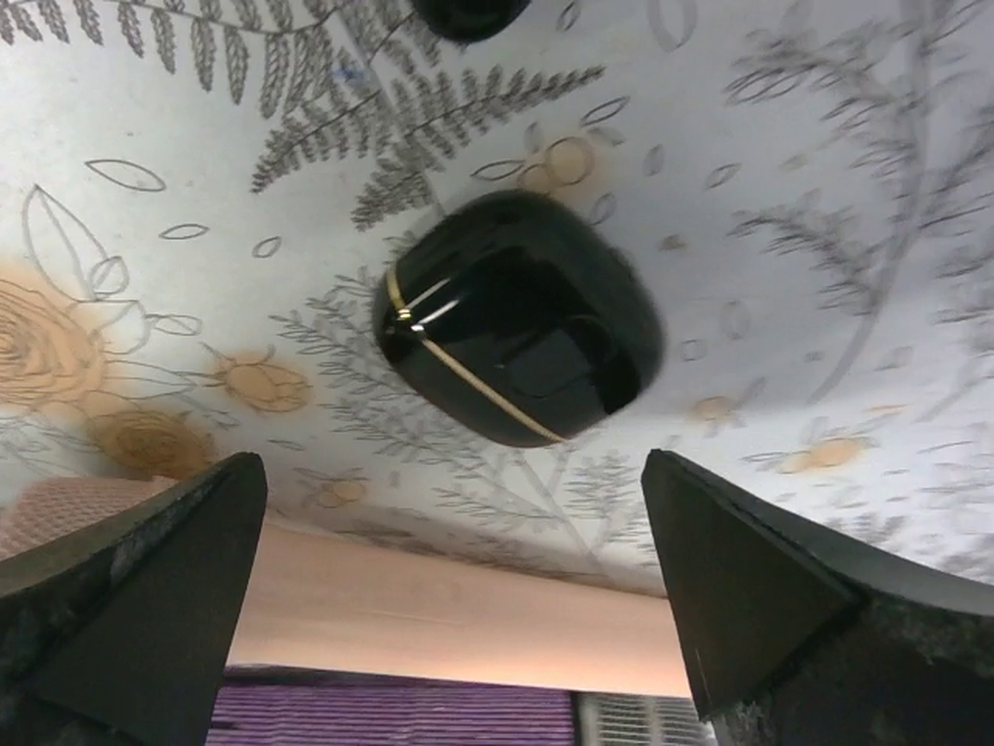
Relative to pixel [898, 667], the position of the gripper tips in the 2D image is higher.
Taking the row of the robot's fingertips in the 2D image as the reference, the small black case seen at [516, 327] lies above it.
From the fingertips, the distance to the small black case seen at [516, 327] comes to 4.5 cm.
